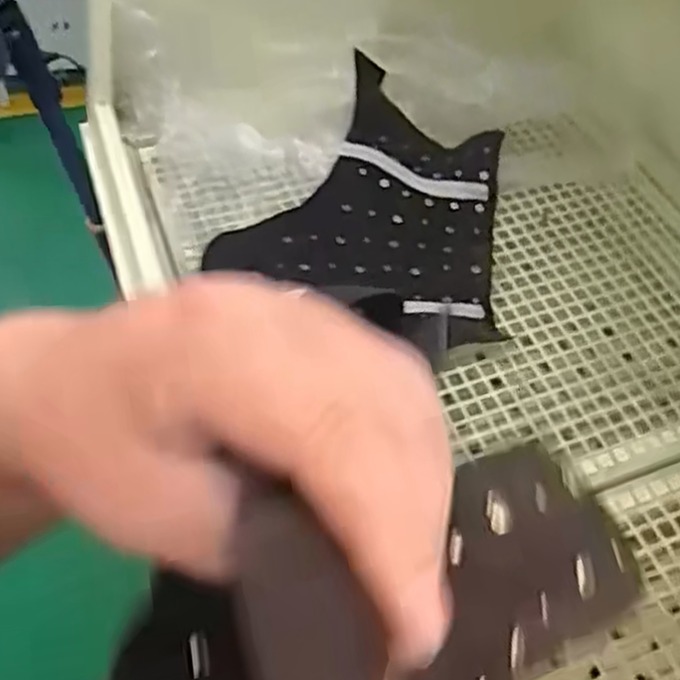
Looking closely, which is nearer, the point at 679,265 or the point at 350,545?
the point at 350,545

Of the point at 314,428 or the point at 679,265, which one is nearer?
the point at 314,428

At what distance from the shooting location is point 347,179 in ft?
2.26

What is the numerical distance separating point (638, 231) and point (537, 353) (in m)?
0.17

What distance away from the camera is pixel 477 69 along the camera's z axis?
2.259 ft

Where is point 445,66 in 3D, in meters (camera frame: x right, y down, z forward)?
(0.099, -0.255, 0.701)

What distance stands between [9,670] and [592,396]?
1.517 feet

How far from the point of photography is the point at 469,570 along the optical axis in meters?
0.24

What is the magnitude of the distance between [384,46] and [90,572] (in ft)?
1.66

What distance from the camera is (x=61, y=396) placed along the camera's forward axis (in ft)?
0.60

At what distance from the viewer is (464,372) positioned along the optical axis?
57.3cm

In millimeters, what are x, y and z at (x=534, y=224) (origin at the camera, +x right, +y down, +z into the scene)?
(170, -102, 664)

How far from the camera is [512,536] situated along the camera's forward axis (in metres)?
0.26

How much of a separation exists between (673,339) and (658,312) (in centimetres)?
2.7

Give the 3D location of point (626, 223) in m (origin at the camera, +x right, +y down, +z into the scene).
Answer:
(0.255, -0.105, 0.674)

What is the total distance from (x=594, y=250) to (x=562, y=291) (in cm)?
5.8

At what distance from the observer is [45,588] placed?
0.58m

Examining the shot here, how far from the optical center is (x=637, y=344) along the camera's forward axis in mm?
596

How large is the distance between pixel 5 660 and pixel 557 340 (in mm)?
466

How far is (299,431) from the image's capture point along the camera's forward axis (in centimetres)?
14.5
